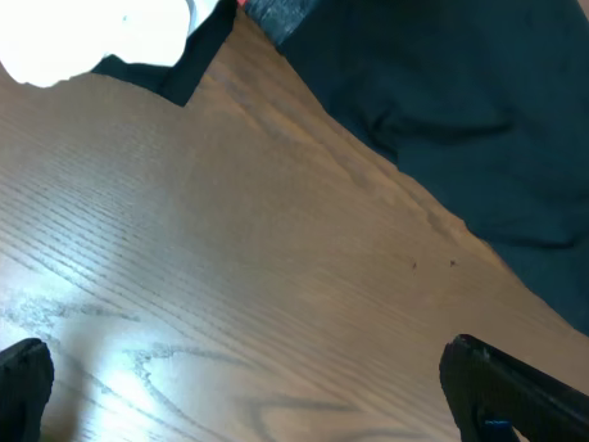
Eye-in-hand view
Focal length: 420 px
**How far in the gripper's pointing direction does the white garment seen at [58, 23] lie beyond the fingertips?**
20.2 cm

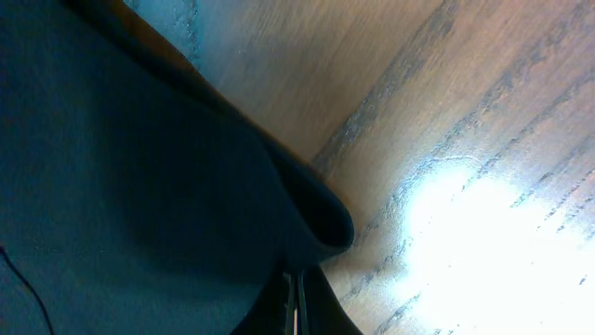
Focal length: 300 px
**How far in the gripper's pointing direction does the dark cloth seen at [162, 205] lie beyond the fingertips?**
0.7 cm

